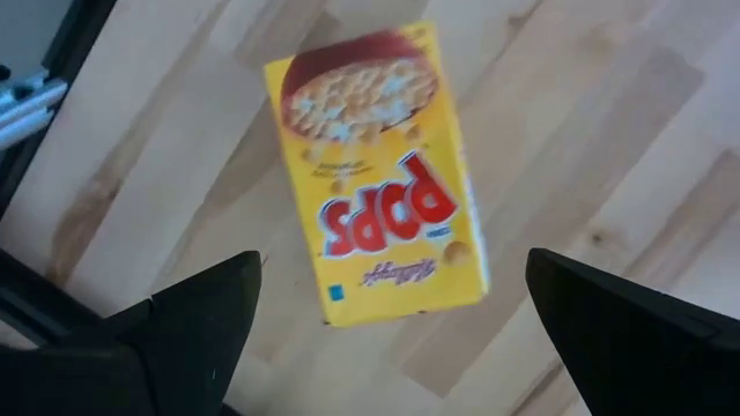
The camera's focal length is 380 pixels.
<question>My fingers vs the yellow cereal box at [382, 208]: how far apart, left to right? [centimeters]</question>
<answer>Left: 0.5 centimeters</answer>
<question>Report the distance the yellow cereal box at [382, 208] lies ahead of the fingertips along the gripper's heading. [centimeters]</question>
<answer>5.7 centimeters</answer>
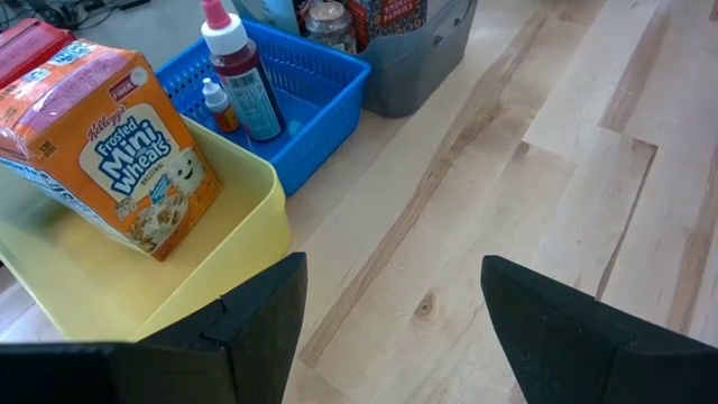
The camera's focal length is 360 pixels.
<question>My fingers vs the yellow tray at [226, 240]: how far apart, left to right? [centimeters]</question>
<answer>Left: 7.9 centimeters</answer>
<question>Report the distance the yellow tray at [226, 240] lies ahead of the fingertips along the gripper's heading. [centimeters]</question>
<answer>6.8 centimeters</answer>
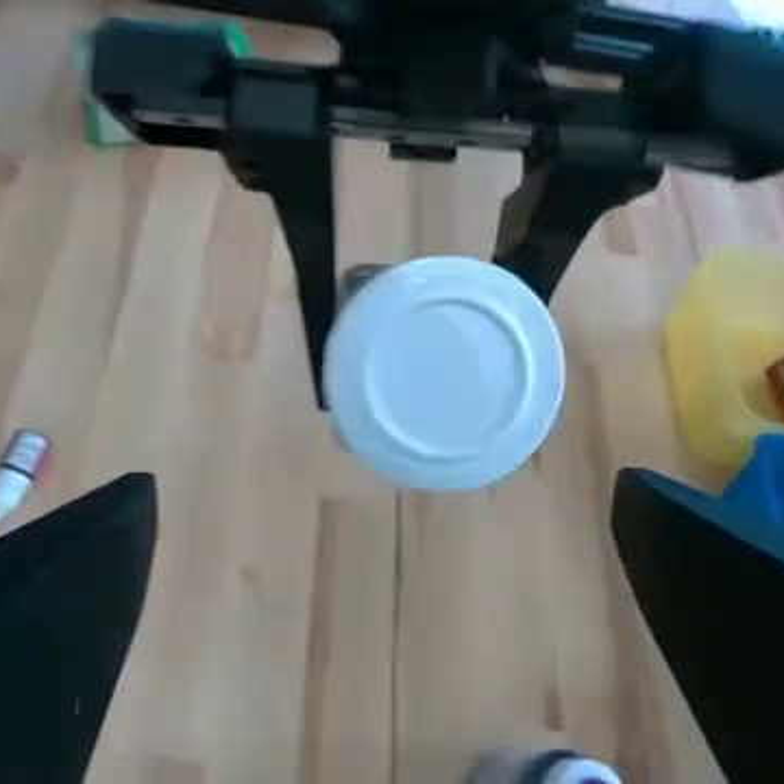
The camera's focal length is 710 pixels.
<question>My fingers vs the white lid at [447, 373]: how far apart, left to right? [centimeters]</question>
<answer>Right: 1.0 centimeters</answer>
<question>Report the distance the white lid at [447, 373] lies ahead of the fingertips along the gripper's heading. [centimeters]</question>
<answer>2.7 centimeters</answer>
